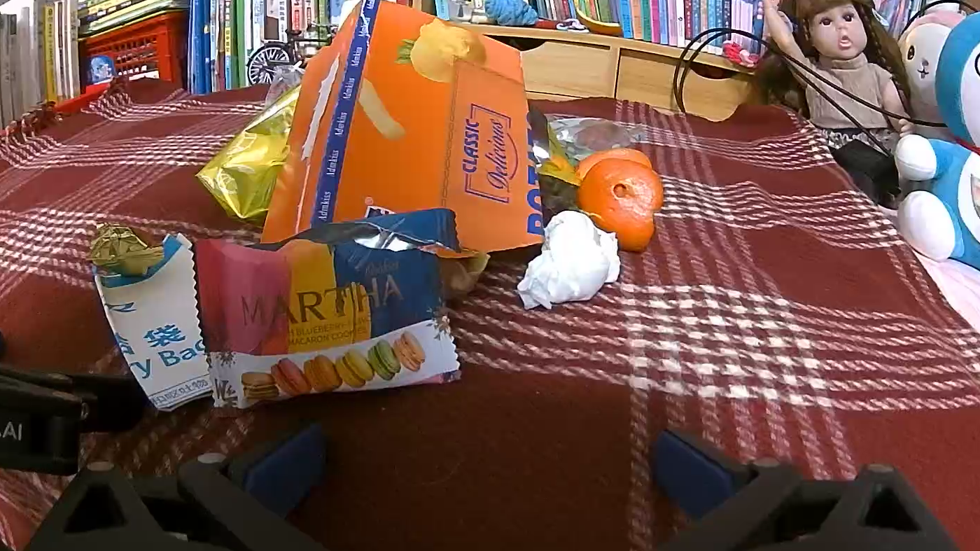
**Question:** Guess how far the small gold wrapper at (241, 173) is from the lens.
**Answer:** Close to 24.1 centimetres.

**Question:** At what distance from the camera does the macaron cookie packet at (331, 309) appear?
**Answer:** It's roughly 14.9 centimetres from the lens.

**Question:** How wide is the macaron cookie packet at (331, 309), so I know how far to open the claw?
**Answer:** Approximately 5.2 centimetres.

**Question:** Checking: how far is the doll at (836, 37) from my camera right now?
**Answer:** About 40.6 centimetres.

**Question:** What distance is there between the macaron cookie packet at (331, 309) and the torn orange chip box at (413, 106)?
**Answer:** I'd say 10.2 centimetres.

